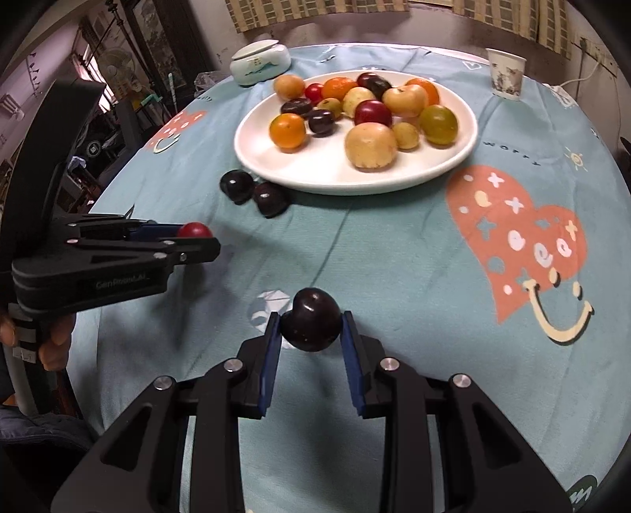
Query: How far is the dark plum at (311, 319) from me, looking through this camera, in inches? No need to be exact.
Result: The estimated depth of the dark plum at (311, 319) from the camera is 4 inches.
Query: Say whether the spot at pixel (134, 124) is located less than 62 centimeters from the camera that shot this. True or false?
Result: false
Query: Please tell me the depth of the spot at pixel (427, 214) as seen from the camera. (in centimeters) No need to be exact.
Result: The spot at pixel (427, 214) lies at roughly 16 centimeters from the camera.
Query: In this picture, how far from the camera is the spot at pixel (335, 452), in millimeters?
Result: The camera sees the spot at pixel (335, 452) at a depth of 106 millimeters.
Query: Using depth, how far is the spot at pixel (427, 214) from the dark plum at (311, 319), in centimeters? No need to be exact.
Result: The spot at pixel (427, 214) and the dark plum at (311, 319) sit about 12 centimeters from each other.
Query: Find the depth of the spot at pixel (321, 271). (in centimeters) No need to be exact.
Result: The z-distance from the camera to the spot at pixel (321, 271) is 17 centimeters.
